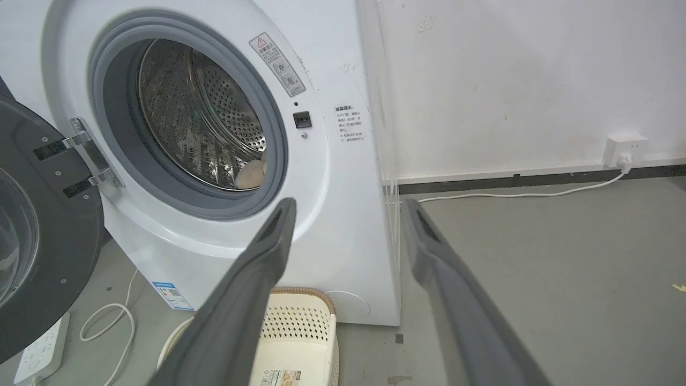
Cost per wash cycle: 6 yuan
Query: hey which is further back, the surface at x=124, y=271 or the socket seen at x=625, y=144
Result: the surface at x=124, y=271
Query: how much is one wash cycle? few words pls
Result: 6 yuan per cycle
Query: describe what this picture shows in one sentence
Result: A two-fingered gripper points toward a white front-load washing machine with its door open and a cream plastic basket on the floor in front of it.
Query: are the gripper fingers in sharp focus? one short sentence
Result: No, the gripper fingers look blurry compared with the background.
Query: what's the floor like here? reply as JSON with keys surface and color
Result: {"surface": "smooth floor", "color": "grey"}
